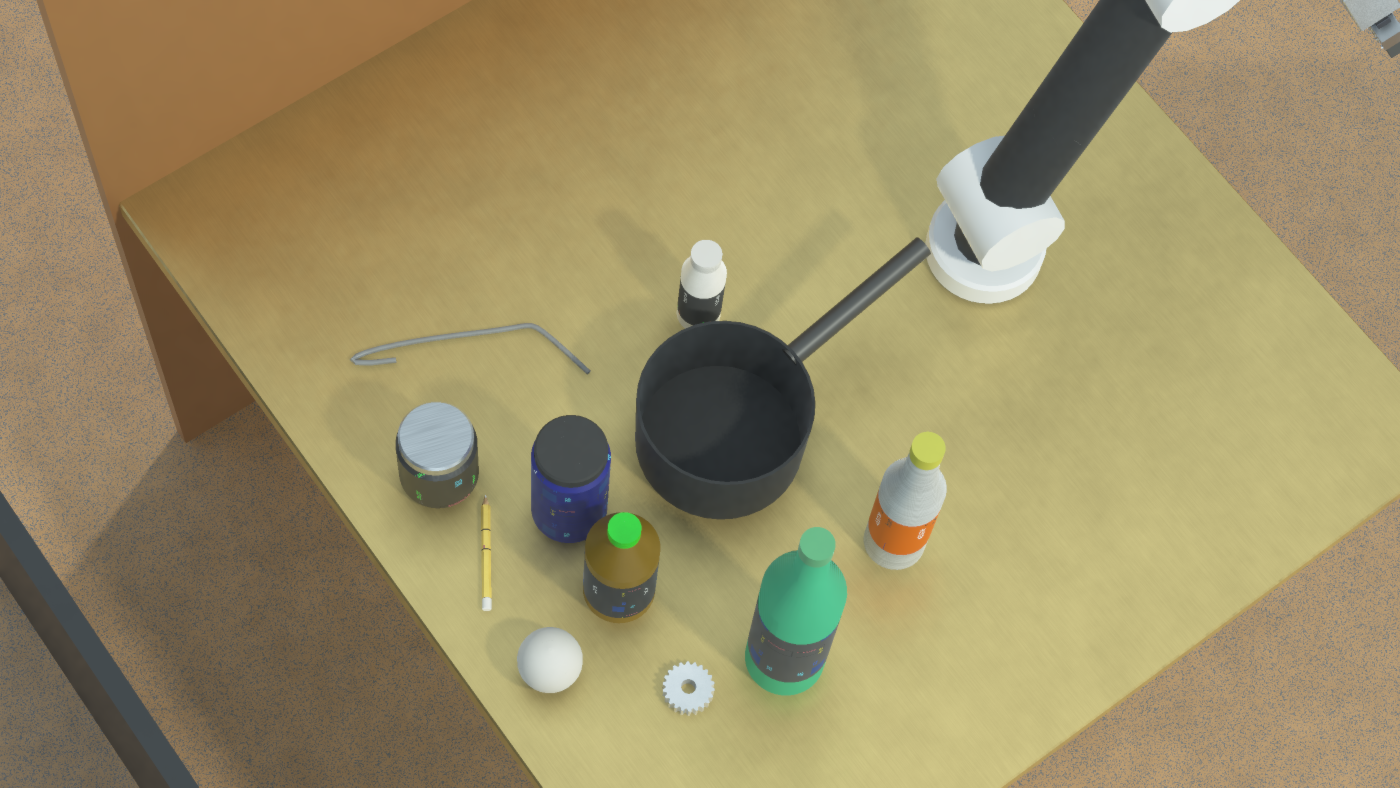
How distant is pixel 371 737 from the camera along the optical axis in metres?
2.927

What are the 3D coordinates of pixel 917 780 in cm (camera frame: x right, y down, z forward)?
(20.2, 35.9, 232.2)

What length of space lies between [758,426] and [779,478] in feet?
0.339

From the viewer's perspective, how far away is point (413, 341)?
2469mm

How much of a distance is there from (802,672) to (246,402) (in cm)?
105.5

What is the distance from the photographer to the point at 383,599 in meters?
2.997

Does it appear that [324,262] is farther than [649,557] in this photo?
Yes

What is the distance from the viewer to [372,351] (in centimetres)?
246.2

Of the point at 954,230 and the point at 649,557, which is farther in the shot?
the point at 954,230

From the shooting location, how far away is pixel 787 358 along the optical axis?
7.890ft

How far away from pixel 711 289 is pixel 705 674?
37.1 cm

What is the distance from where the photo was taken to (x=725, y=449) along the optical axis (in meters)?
2.443

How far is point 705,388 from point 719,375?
0.020 m

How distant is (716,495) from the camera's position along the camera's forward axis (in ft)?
7.734

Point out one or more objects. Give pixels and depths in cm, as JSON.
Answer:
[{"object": "bottle", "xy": [907, 505], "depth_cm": 227.1}, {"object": "gear", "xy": [692, 678], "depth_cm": 233.5}]

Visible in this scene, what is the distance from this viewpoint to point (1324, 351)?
253.2 centimetres

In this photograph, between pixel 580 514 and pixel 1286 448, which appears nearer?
pixel 580 514

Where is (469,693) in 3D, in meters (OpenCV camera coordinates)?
(-0.216, 0.281, 2.345)
